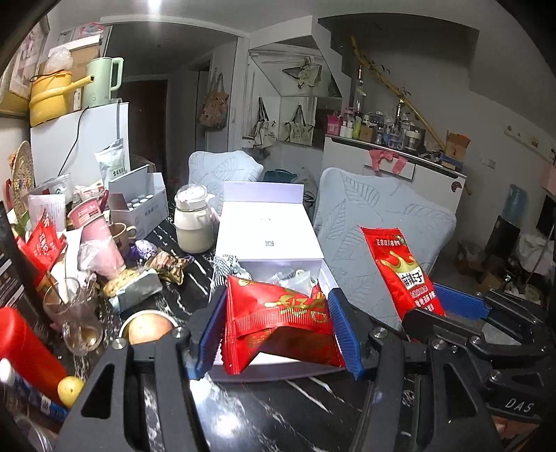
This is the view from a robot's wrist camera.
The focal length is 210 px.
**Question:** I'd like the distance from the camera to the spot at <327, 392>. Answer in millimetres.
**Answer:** 241 millimetres.

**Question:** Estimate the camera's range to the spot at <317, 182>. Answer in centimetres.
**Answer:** 217.0 centimetres.

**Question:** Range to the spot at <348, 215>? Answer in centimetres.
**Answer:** 63.4 centimetres.

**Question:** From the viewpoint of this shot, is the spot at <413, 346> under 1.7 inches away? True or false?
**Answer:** False.

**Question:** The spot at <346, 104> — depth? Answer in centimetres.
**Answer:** 166.0 centimetres.

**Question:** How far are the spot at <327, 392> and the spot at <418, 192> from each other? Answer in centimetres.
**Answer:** 147.2 centimetres.

